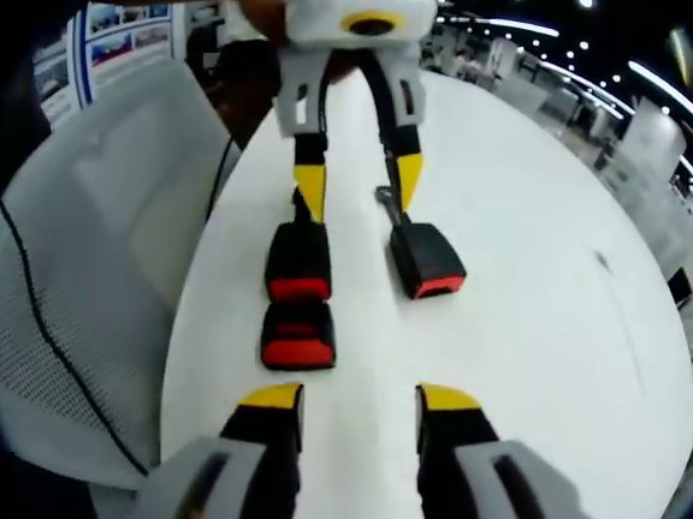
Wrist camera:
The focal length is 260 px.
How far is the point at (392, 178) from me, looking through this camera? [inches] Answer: ~7.1 in
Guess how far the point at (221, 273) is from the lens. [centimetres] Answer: ~21.1 cm
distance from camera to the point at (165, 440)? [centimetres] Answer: ~11.5 cm
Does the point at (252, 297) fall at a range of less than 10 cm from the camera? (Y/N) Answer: N
